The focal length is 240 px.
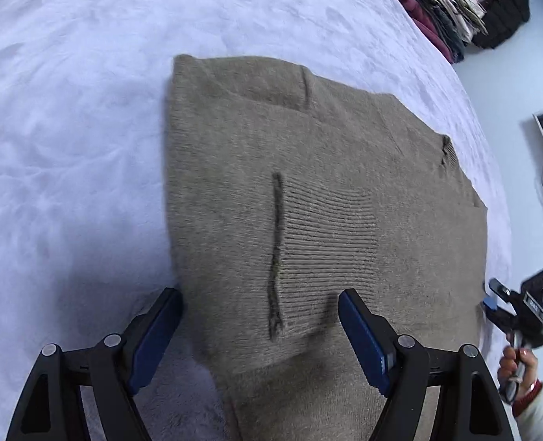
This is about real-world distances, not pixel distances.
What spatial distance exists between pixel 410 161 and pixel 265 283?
19.0cm

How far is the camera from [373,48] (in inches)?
9.16

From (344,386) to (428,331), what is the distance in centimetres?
11.5

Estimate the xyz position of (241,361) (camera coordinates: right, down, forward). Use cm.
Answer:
(-1.4, 6.7, 10.1)

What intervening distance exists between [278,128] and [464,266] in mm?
298

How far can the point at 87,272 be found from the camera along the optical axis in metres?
0.081

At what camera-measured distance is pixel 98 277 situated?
0.083 m

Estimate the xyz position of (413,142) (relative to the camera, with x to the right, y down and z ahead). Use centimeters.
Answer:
(15.0, -8.3, 21.5)

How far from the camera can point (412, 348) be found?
0.066 m

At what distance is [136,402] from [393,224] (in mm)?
203

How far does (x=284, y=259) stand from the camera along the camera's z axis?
12.0 cm

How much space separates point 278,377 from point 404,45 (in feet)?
1.651

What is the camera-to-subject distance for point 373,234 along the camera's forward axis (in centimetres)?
15.9

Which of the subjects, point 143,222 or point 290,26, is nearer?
point 143,222

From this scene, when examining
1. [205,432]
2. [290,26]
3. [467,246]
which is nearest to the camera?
[205,432]

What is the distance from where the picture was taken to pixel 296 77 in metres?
0.151

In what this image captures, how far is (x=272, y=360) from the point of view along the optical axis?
10.8cm

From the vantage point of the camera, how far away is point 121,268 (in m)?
0.089

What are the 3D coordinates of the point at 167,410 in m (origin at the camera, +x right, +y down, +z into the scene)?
(-0.049, 0.093, 0.083)

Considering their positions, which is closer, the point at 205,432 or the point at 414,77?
the point at 205,432

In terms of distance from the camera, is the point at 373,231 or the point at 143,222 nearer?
the point at 143,222

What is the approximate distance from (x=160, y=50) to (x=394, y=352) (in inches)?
7.59

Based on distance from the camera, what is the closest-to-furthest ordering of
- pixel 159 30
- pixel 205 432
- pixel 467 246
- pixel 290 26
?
1. pixel 205 432
2. pixel 159 30
3. pixel 290 26
4. pixel 467 246
